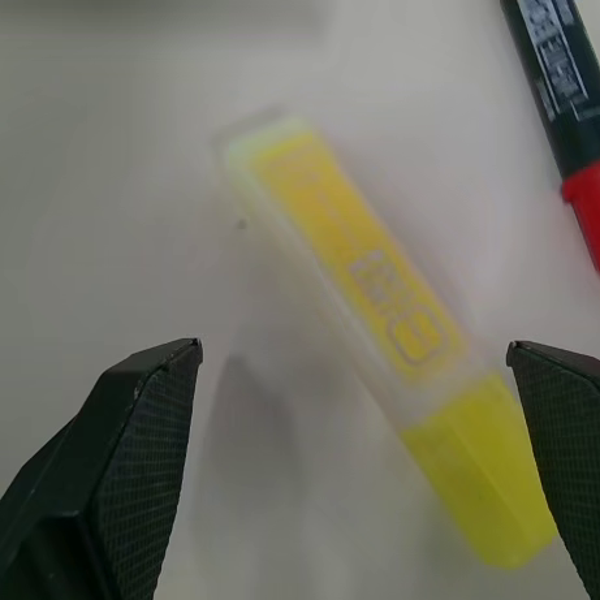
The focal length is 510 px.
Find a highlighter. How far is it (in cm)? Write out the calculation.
Pixel: (384, 339)
Endpoints: (355, 365), (443, 304)
Span in the image = sqrt((443 - 355)**2 + (365 - 304)**2) = 107 px
Real span ~ 2.4 cm
Distance = focal length * real span / span in the image = 510 * 2.4 / 107 = 11.4 cm
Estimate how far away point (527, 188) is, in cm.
14.4
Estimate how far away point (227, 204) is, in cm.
12.5
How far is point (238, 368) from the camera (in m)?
0.115
